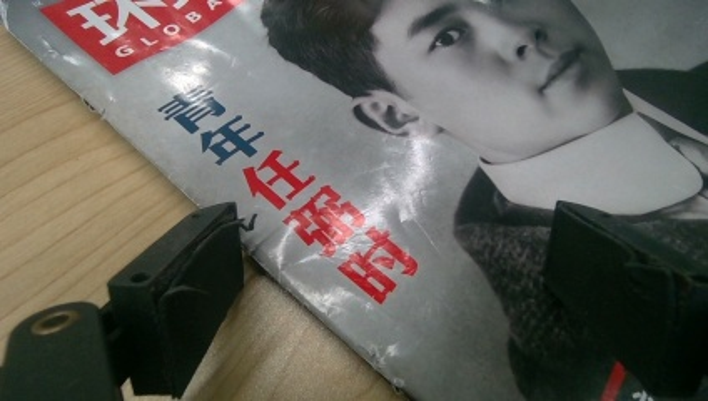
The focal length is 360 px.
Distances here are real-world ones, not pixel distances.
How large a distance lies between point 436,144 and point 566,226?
0.155 feet

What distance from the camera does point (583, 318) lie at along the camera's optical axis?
7.7 centimetres

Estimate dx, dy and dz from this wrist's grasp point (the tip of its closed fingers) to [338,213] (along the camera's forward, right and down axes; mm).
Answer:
(-10, -14, -4)

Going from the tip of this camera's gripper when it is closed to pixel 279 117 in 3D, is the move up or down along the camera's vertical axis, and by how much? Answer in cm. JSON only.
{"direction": "up", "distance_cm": 3.5}

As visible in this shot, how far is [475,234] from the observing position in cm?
9.5

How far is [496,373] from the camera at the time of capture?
0.08m

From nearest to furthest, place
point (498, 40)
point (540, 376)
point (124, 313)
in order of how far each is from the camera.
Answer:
point (124, 313)
point (540, 376)
point (498, 40)

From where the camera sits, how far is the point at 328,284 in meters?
0.10

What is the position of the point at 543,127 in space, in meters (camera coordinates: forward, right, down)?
(0.111, 0.058, -0.022)

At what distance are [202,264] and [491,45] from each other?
118 mm

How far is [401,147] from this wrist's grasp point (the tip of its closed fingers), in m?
0.03

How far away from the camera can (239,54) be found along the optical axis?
136 mm

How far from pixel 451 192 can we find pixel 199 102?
0.293 feet

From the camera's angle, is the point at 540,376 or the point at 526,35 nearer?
the point at 540,376

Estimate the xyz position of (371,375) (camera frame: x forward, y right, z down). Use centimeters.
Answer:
(9.0, 0.4, 4.4)

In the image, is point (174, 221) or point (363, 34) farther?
point (363, 34)

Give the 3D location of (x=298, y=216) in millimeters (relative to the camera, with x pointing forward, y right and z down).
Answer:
(106, -16, 5)

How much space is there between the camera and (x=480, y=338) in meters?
0.08

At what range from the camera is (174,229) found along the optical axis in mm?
75

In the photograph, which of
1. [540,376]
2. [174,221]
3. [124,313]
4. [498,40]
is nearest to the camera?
[124,313]

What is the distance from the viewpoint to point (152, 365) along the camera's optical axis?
2.40 inches

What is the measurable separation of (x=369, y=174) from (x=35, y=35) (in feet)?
0.45

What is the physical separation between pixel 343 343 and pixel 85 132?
0.361 ft

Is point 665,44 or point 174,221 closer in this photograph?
point 174,221

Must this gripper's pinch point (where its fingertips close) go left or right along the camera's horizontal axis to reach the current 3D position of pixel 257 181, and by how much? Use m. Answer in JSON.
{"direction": "left", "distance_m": 0.039}

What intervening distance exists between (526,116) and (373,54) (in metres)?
0.06

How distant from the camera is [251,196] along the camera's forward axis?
10.8cm
